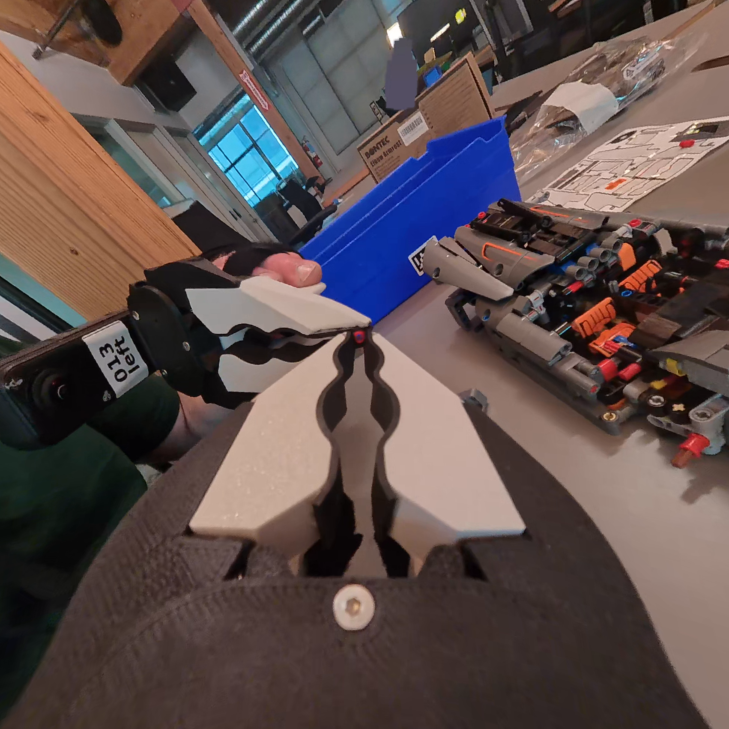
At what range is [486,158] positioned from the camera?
1.258ft

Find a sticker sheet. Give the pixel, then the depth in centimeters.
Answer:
[641, 158], 35.3 centimeters

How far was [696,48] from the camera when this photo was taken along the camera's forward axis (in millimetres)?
414

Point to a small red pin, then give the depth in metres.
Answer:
[359, 336], 0.137 metres

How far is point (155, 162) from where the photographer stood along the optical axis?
3.958 meters

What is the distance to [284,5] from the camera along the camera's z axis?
15.688ft

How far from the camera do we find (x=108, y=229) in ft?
1.684

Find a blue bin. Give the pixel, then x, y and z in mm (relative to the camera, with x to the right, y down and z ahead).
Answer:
(414, 233), at (57, -151, 403)

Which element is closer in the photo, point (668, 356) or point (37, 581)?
point (668, 356)

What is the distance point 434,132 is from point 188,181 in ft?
15.368

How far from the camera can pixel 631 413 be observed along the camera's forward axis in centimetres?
17.8

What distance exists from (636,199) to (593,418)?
240 millimetres

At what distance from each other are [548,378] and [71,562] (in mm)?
341

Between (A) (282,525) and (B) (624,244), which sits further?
(B) (624,244)

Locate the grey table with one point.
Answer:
[667,549]

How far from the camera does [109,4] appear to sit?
12.072ft

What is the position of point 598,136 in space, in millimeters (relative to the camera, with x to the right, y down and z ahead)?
(295, -288, 447)

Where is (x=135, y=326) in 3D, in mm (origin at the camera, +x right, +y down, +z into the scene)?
(-146, -24, 216)

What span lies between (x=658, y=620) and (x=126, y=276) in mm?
689

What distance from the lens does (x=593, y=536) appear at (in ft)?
0.207
